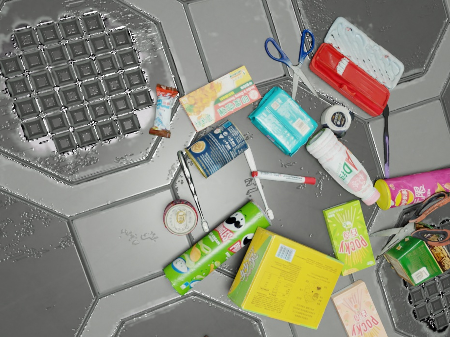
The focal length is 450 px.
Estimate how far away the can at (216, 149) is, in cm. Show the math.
Endpoints: (194, 164), (240, 132)
True size ≈ 11.5 cm
Apparent size = sqrt((240 - 194)^2 + (164 - 132)^2) = 56 px
Distance from the camera = focal length * true size / apparent size = 450 * 11.5 / 56 = 92.4 cm
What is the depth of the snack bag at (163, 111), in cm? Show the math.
Endpoints: (167, 86), (158, 136)
True size ≈ 10.3 cm
Apparent size = sqrt((167 - 158)^2 + (136 - 86)^2) = 51 px
Distance from the camera = focal length * true size / apparent size = 450 * 10.3 / 51 = 90.9 cm
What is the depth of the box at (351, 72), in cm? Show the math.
Endpoints: (320, 44), (389, 96)
True size ≈ 19.5 cm
Apparent size = sqrt((389 - 320)^2 + (96 - 44)^2) = 86 px
Distance from the camera = focal length * true size / apparent size = 450 * 19.5 / 86 = 102.0 cm
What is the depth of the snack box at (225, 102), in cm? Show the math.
Endpoints: (187, 115), (252, 80)
True size ≈ 15.6 cm
Apparent size = sqrt((252 - 187)^2 + (115 - 80)^2) = 74 px
Distance from the camera = focal length * true size / apparent size = 450 * 15.6 / 74 = 94.9 cm
